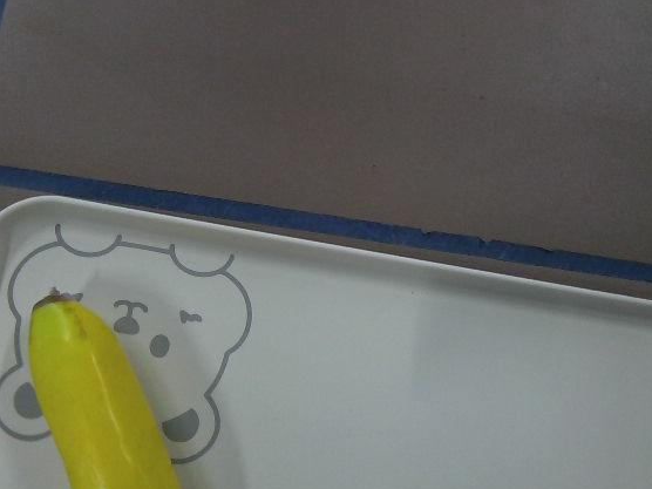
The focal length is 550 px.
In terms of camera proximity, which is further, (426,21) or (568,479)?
(426,21)

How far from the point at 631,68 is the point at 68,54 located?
30.1 cm

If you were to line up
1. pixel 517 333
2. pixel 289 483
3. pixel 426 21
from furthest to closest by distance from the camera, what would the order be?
1. pixel 426 21
2. pixel 517 333
3. pixel 289 483

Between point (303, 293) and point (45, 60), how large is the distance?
17.7cm

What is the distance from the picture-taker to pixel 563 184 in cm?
28.7

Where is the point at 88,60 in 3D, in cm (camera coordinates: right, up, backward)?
(-12.1, 9.4, -27.7)

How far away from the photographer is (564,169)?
0.289m

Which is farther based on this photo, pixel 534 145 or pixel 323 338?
pixel 534 145

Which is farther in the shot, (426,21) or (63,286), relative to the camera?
(426,21)

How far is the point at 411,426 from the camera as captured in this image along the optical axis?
258 mm

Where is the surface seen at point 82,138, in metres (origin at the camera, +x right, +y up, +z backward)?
(-0.121, 0.052, -0.269)

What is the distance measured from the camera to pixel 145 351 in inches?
9.99

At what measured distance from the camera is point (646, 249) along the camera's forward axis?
0.285 m

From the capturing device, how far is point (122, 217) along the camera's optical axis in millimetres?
259

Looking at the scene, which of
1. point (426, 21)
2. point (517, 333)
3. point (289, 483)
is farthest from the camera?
point (426, 21)

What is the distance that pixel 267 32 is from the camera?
28.8 cm

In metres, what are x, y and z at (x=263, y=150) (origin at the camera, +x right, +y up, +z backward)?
(-0.032, 0.048, -0.277)

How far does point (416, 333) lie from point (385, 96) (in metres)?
0.124

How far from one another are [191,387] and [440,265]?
13.1 cm

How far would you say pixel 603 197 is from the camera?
28.8 centimetres

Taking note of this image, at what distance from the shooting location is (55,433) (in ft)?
0.708

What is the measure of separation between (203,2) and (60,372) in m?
0.197
